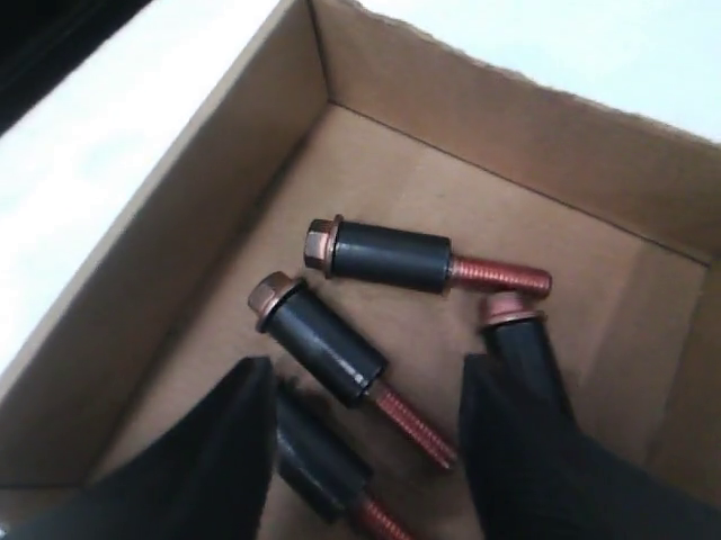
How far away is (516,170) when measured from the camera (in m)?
0.196

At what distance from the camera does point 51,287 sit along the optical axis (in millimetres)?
198

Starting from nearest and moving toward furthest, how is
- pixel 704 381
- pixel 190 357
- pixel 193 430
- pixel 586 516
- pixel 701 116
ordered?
pixel 586 516 → pixel 193 430 → pixel 704 381 → pixel 190 357 → pixel 701 116

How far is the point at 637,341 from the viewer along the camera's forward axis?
0.181 m

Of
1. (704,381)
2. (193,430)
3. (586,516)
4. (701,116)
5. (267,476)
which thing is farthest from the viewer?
(701,116)

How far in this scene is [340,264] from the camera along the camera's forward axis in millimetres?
181

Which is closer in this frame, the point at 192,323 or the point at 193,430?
the point at 193,430

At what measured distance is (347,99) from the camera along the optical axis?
21.3 centimetres

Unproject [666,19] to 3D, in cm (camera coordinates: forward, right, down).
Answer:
(23.0, 12.5, -9.3)

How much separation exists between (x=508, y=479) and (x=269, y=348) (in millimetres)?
109

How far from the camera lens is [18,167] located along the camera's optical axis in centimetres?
21.6

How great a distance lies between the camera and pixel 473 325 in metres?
0.186

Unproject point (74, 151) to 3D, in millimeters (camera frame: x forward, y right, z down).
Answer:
(218, -111, -37)

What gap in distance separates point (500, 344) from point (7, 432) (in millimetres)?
134

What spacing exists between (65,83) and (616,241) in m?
0.224

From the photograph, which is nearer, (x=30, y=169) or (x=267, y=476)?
(x=267, y=476)

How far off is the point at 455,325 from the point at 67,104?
178mm

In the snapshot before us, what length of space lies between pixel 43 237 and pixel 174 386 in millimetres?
77

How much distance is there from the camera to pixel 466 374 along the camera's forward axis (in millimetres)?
115

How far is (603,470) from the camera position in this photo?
7.4cm

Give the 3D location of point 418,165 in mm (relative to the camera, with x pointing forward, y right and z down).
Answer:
(210, 22, -30)

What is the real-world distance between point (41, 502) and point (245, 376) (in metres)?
0.085

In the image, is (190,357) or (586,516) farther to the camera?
(190,357)
